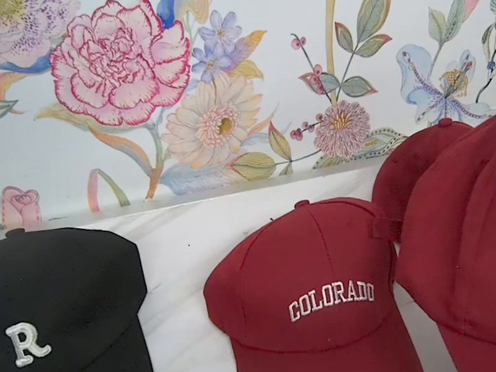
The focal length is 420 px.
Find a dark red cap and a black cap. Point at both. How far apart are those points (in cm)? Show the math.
Dark red cap: at (301, 306), depth ≈ 34.8 cm
Black cap: at (26, 363), depth ≈ 32.4 cm
Offset in the image plane ≈ 21.9 cm
Depth offset = 34.8 - 32.4 = 2.4 cm
Distance = sqrt(offset in the image plane^2 + depth offset^2) = sqrt(21.9^2 + 2.4^2) = 22.0 cm
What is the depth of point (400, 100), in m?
0.619
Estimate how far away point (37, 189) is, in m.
0.526
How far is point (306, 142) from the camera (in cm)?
60.7
